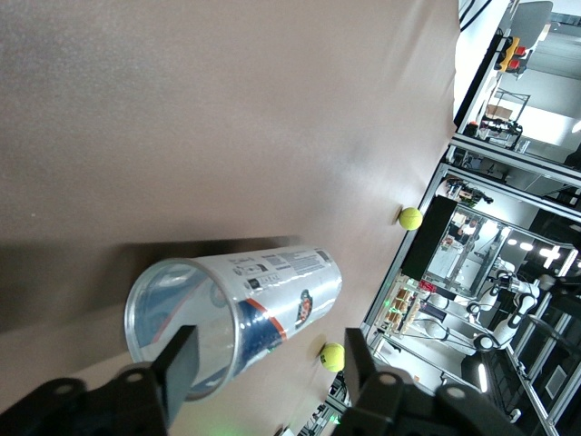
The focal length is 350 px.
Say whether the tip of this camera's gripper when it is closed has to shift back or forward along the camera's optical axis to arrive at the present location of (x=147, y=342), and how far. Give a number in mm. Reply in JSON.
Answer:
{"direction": "forward", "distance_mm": 43}

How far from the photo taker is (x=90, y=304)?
17.6 cm

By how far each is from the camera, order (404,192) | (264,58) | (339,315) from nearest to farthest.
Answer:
(264,58) < (339,315) < (404,192)

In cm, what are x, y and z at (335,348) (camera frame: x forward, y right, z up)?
(89.6, 10.7, -32.2)

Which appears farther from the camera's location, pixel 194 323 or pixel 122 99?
pixel 194 323

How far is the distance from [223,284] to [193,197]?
60 mm

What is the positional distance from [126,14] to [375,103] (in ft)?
1.123

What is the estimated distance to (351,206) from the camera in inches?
21.07

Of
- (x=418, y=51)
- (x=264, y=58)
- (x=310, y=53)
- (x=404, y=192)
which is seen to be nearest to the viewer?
(x=264, y=58)

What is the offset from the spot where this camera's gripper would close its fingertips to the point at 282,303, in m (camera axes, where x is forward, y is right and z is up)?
(0.060, 0.004, 0.010)

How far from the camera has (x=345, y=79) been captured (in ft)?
1.066

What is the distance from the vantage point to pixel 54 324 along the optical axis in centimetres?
16.2

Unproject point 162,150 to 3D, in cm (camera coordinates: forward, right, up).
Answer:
(17.5, -6.5, 3.6)

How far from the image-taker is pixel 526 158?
1.243 m

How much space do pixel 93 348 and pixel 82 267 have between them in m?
0.056

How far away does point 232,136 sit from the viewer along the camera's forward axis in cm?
21.8

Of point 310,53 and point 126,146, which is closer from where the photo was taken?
point 126,146

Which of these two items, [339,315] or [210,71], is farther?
[339,315]

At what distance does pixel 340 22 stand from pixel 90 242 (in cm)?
23.9

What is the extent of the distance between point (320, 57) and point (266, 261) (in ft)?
0.529

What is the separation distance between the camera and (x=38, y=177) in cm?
12.9

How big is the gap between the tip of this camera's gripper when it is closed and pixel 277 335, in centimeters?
5.4

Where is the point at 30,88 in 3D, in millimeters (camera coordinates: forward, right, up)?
(115, -87, 44)

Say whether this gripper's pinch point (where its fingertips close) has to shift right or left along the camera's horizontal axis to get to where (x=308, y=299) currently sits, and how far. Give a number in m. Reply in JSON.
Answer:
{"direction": "right", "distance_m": 0.021}

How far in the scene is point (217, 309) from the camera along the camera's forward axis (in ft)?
0.756

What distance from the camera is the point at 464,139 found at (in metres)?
1.345

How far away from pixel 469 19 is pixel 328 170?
0.558 metres
